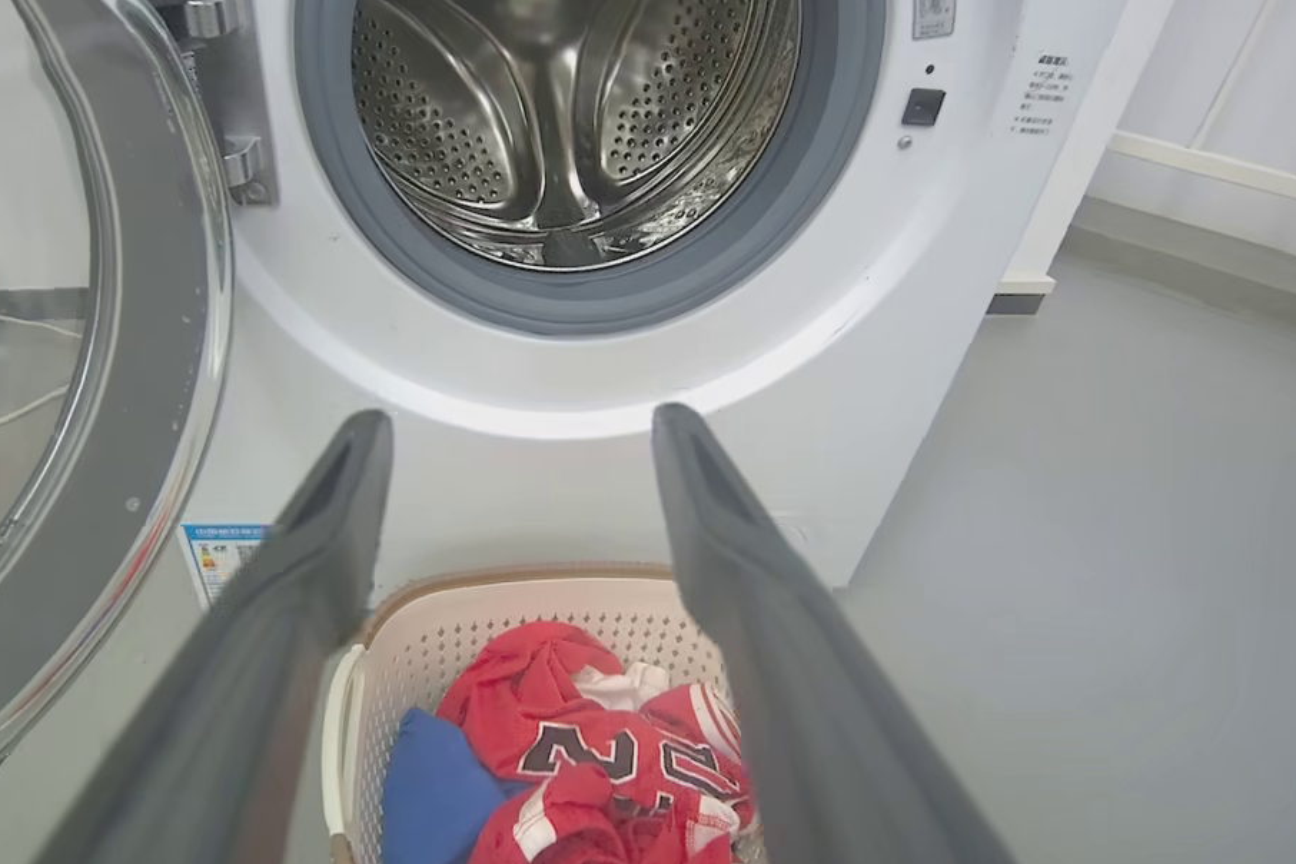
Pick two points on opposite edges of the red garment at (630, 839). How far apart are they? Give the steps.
Actual size ≈ 15.2 cm
Edge pixels: (479, 839), (730, 839)
Apparent size = 730 − 479 = 251 px
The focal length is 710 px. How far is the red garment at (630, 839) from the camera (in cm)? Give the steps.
Depth = focal length × actual size / apparent size = 710 × 15.2 / 251 = 43.0 cm
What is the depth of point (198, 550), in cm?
56.9
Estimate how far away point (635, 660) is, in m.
0.58
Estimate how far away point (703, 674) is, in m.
0.57
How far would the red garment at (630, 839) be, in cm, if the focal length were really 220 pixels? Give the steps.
Depth = focal length × actual size / apparent size = 220 × 15.2 / 251 = 13.3 cm
